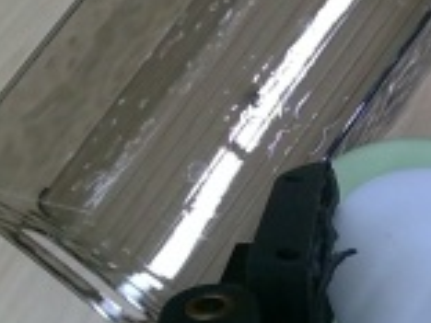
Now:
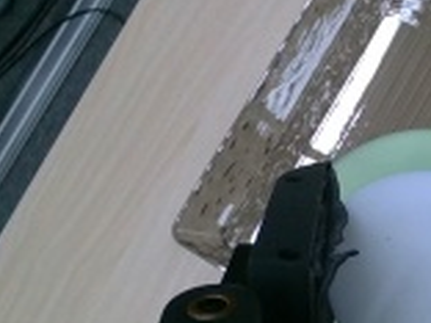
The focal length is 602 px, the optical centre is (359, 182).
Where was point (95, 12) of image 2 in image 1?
out of view
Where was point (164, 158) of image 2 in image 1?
out of view
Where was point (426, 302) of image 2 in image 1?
moved
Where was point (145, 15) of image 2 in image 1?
out of view
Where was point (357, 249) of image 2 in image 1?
moved
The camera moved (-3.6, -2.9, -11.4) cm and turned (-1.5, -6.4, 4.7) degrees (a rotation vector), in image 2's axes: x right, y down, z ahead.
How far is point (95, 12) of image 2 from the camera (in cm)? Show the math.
Same point in image 1: out of view, so can't triangulate
Depth ~ 128.3 cm
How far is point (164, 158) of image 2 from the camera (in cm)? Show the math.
Same point in image 1: out of view, so can't triangulate
Depth ~ 51.6 cm
